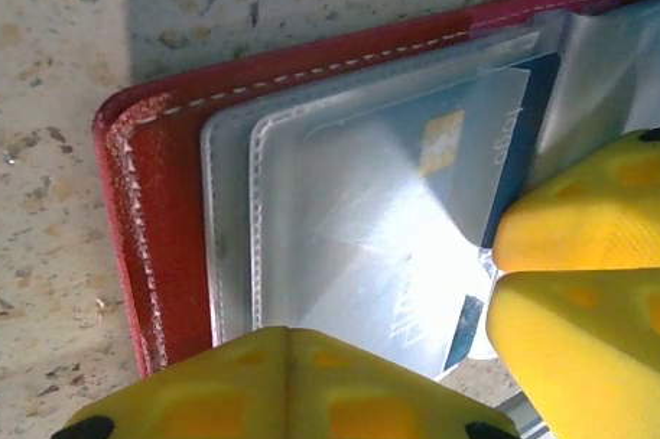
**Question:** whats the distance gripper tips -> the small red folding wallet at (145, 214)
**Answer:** About 1.5 inches

